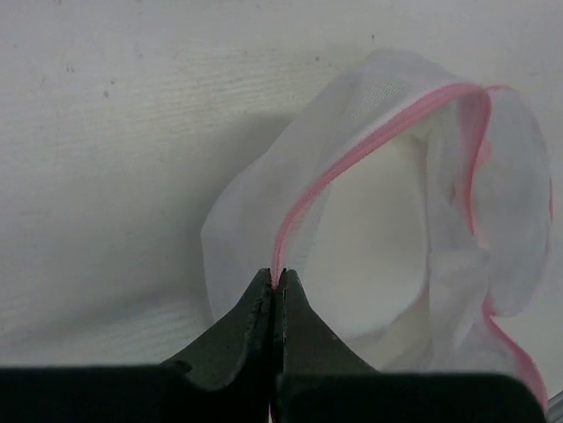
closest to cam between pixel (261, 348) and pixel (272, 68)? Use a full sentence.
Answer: Weighing pixel (261, 348) against pixel (272, 68) for camera distance, the nearer is pixel (261, 348).
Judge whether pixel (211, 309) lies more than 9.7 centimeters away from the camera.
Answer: yes
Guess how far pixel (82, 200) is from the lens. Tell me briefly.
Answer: In camera coordinates, pixel (82, 200) has a depth of 20.5 centimeters.
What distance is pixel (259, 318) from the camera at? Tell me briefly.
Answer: Pixel (259, 318) has a depth from the camera of 9.9 centimeters.
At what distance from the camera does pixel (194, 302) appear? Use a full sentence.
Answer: As far as I can tell, pixel (194, 302) is 22.9 centimeters from the camera.
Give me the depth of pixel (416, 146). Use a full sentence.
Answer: As far as I can tell, pixel (416, 146) is 28.7 centimeters from the camera.
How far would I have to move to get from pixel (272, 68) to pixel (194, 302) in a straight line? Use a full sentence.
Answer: The real-world distance between pixel (272, 68) and pixel (194, 302) is approximately 13.4 centimeters.
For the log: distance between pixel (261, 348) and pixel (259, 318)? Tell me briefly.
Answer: Between pixel (261, 348) and pixel (259, 318), the distance is 1.4 centimeters.
